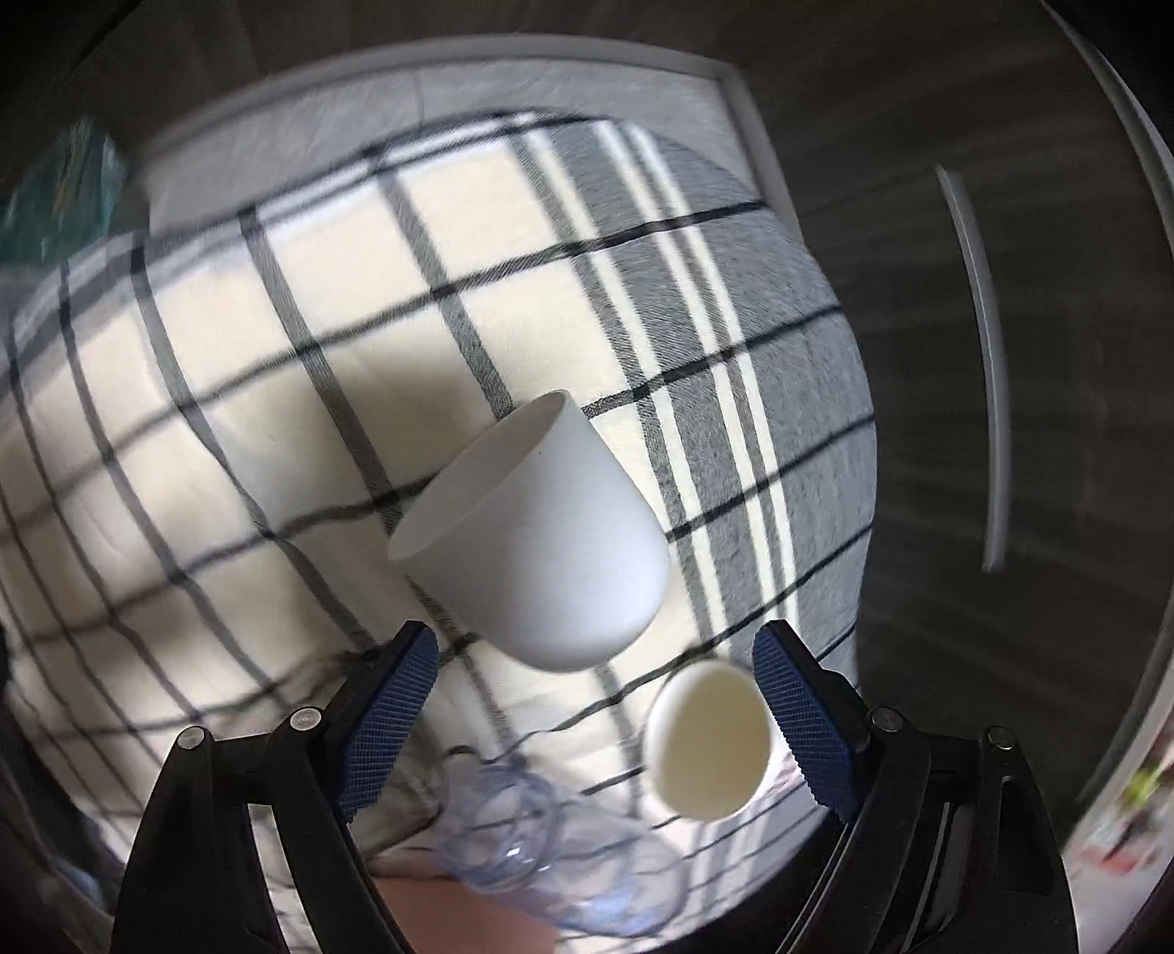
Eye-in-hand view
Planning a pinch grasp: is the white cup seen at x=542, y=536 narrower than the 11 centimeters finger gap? yes
